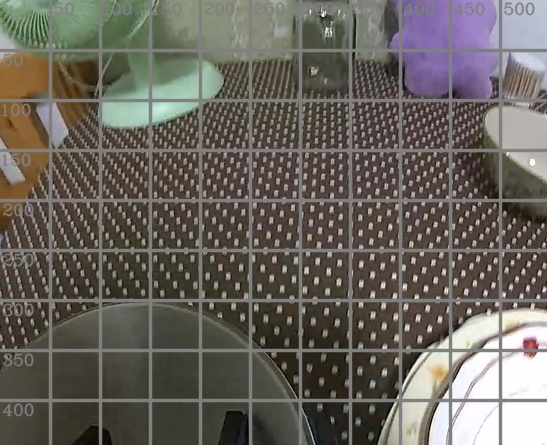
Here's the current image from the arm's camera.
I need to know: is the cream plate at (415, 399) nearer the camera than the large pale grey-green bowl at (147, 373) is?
No
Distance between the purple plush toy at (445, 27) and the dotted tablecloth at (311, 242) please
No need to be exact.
34 cm
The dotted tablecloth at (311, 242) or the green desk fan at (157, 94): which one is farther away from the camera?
The green desk fan
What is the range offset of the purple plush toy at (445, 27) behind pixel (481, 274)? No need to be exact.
14 cm
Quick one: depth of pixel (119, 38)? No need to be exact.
38 cm
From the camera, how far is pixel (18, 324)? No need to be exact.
29 cm
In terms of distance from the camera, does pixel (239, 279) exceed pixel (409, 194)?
No
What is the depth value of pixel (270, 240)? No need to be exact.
33 cm
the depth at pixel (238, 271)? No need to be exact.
31 cm
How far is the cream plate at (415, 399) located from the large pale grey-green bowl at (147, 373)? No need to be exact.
14 cm
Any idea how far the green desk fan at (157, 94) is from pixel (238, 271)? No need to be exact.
31 cm
